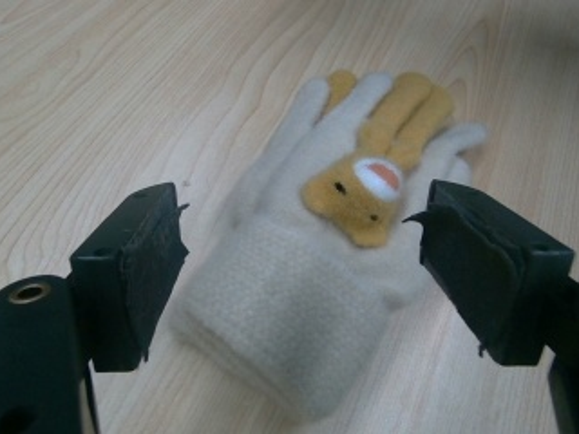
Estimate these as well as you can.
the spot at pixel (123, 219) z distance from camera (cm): 8.4
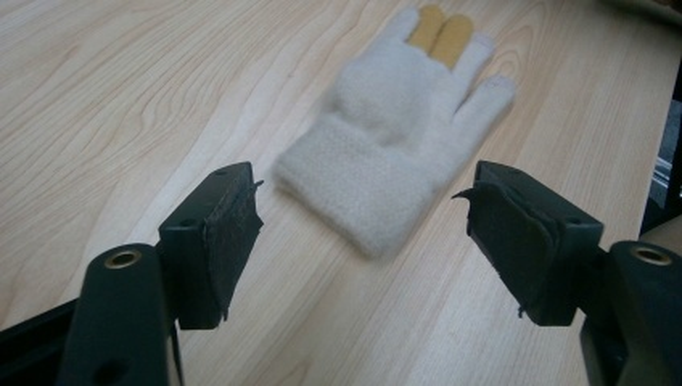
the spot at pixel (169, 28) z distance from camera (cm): 23.9
